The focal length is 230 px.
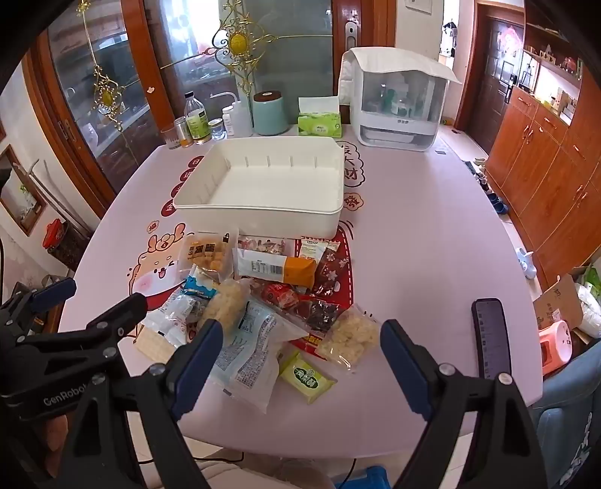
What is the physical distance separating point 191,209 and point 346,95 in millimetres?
567

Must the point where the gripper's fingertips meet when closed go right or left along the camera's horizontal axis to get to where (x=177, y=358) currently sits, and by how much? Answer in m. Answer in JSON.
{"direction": "left", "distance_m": 0.053}

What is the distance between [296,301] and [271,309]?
4.1 cm

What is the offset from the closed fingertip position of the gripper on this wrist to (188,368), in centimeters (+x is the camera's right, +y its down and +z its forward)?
(-4.6, 0.7, -5.3)

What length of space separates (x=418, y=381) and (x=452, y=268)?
378 mm

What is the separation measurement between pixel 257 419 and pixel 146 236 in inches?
18.15

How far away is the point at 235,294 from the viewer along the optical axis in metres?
0.305

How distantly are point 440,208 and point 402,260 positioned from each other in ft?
0.636

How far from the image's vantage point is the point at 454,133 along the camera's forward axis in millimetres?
2124

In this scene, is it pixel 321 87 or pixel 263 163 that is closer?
pixel 263 163

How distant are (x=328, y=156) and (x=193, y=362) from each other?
0.521 m

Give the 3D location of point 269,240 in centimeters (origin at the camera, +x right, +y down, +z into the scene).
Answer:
(-5.8, -3.5, 42.3)

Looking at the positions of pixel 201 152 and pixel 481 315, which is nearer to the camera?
pixel 481 315

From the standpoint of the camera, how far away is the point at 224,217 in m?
0.385

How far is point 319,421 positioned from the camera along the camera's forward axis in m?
0.254

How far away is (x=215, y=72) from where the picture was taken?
543 mm

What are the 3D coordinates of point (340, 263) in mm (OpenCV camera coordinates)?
(60, 7, 347)

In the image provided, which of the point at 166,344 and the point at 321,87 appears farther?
the point at 321,87

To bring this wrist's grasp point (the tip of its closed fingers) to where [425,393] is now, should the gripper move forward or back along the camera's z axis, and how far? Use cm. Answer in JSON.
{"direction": "back", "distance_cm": 6.2}

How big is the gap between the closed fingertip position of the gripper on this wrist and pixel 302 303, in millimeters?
205

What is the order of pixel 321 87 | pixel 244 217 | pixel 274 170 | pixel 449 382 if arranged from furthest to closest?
pixel 321 87
pixel 274 170
pixel 244 217
pixel 449 382

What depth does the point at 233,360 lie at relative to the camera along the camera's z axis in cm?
27.2

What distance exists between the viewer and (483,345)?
10.58 inches

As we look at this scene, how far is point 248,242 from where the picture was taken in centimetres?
42.3

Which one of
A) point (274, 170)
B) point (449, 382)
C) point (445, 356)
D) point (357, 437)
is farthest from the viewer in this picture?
point (274, 170)

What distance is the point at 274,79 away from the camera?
590 mm

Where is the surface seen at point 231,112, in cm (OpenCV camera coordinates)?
(-22.0, -46.0, 59.2)
